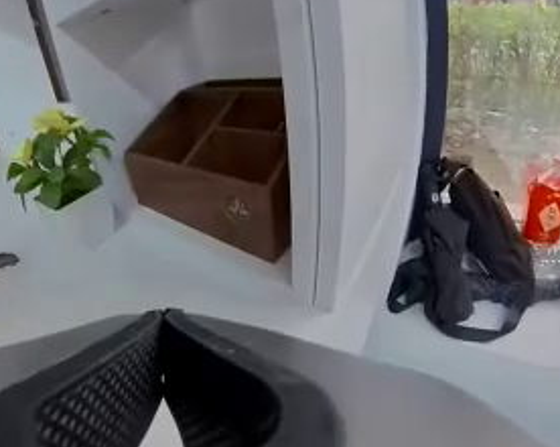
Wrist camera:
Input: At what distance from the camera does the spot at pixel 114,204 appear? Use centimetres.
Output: 32.5 centimetres
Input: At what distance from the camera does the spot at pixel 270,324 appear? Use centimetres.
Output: 22.5 centimetres
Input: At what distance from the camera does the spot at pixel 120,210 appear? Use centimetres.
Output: 33.3 centimetres
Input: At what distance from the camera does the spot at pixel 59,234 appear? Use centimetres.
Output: 26.6 centimetres
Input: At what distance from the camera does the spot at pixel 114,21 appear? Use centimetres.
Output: 26.3 centimetres
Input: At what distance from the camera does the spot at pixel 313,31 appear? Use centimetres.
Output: 13.2 centimetres
